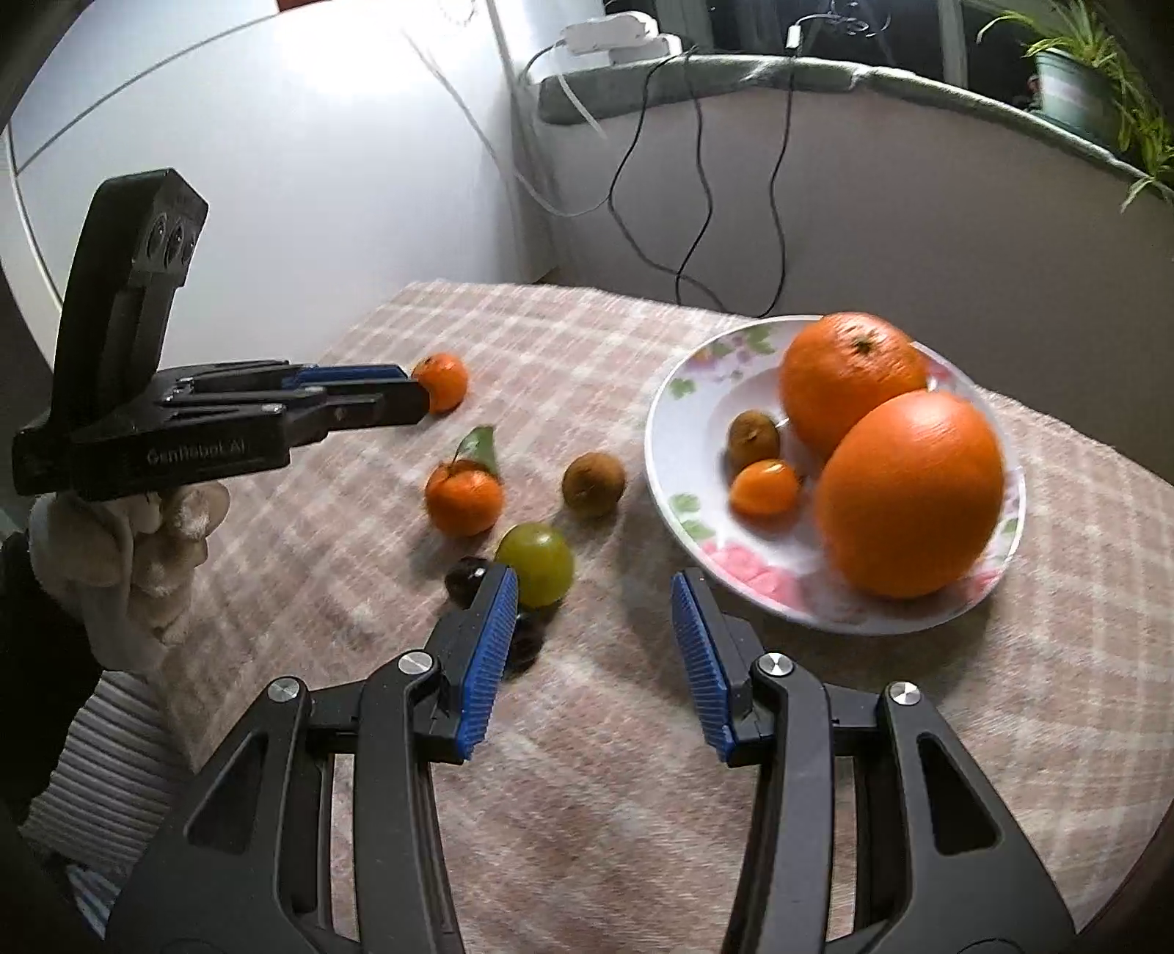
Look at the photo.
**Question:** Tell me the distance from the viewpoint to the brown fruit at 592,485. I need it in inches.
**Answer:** 7.7

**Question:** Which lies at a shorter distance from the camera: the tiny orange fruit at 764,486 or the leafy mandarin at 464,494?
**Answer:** tiny orange fruit

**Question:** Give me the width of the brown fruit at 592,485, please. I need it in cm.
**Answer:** 2.7

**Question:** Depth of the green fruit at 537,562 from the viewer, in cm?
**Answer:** 16.9

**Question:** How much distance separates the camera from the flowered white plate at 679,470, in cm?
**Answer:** 18.3

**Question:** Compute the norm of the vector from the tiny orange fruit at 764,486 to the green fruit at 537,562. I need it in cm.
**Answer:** 9.3

